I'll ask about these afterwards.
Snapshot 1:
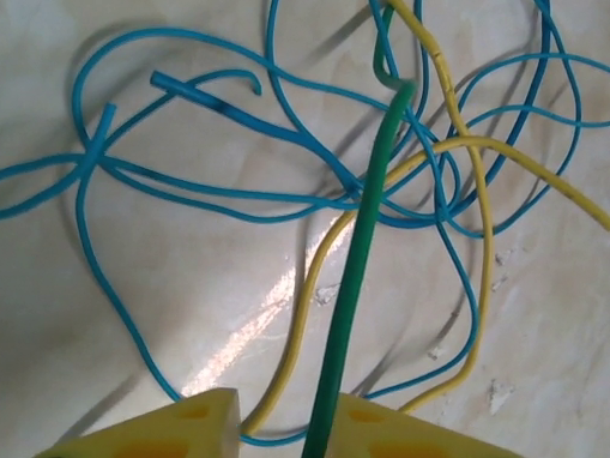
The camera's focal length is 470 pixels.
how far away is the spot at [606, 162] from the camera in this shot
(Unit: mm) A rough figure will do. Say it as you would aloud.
Two hundred nineteen millimetres.
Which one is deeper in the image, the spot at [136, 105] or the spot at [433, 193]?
The spot at [433, 193].
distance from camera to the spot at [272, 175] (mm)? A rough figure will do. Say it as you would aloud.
One hundred thirty-five millimetres.
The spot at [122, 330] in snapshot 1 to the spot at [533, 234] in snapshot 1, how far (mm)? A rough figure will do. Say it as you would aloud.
One hundred sixty-one millimetres.
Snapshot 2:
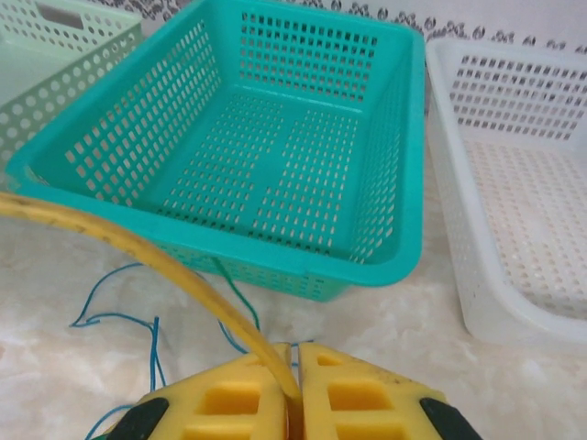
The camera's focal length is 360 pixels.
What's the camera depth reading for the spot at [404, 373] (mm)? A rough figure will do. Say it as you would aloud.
Two hundred sixty-seven millimetres.
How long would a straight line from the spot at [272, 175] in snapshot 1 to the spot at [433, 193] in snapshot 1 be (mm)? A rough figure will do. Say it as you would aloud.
Sixty-two millimetres.
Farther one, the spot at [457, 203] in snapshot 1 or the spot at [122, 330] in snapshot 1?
The spot at [457, 203] in snapshot 1.
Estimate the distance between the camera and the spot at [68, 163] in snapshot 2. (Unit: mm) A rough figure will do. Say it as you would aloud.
Two hundred fifty-seven millimetres.
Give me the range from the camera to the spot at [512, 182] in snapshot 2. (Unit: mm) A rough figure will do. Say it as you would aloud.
Four hundred three millimetres.
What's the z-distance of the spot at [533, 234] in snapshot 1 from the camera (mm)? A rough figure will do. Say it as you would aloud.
One hundred ninety-six millimetres.
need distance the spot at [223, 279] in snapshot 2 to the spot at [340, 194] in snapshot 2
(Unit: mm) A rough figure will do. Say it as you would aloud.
One hundred fifty millimetres.
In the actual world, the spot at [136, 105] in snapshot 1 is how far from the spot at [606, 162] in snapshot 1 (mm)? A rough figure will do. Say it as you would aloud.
Two hundred five millimetres.
